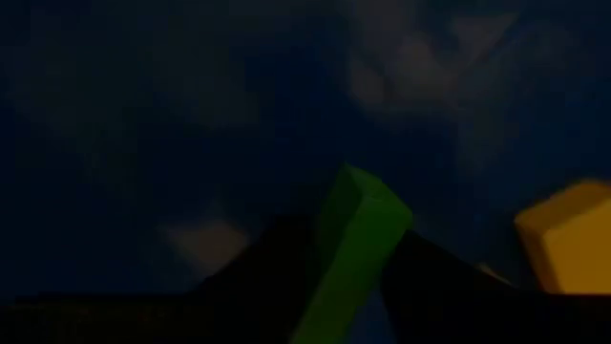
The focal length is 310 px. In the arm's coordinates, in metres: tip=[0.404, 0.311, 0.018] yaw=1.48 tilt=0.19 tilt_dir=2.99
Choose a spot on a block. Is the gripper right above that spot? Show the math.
Block: pixel (348, 249)
Where the gripper would land: (336, 228)
Gap right in the picture ≈ 0.002 m
Gap up in the picture ≈ 0.003 m
Picture right, in the arm's axes = (cos(yaw), sin(yaw)) = (cos(1.48), sin(1.48)) = (0.091, 0.996)
Picture up, in the arm's axes = (-sin(yaw), cos(yaw)) = (-0.996, 0.091)
Move = gap right × picture right + gap up × picture up = 0.002 × (0.091, 0.996) + 0.003 × (-0.996, 0.091) = (-0.003, 0.002) m
New position = tip + move = (0.404, 0.311) + (-0.003, 0.002) = (0.401, 0.313) m
Distance to move = √((-0.003)² + 0.002²) = 0.004 m
Lined up (within 0.02 m)? 0.004 < 0.02, so yes
